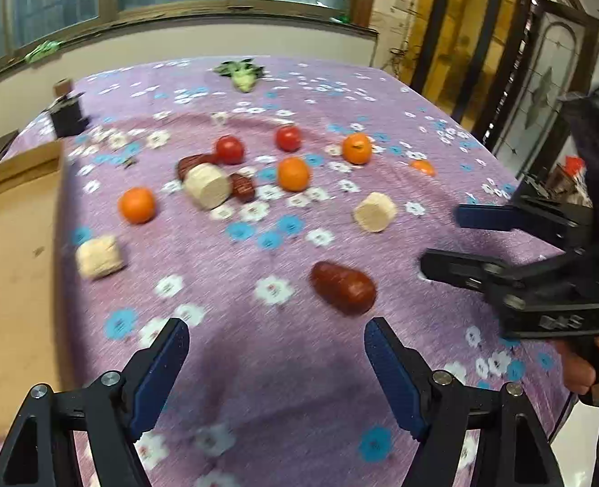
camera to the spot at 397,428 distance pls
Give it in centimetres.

about 13.5 centimetres

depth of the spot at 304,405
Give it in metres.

about 0.139 metres

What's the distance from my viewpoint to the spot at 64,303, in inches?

about 5.5 inches

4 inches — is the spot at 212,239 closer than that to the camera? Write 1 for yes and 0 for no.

0

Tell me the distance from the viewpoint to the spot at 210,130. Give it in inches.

about 12.4 inches

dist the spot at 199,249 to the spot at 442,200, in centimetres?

about 25.5 centimetres

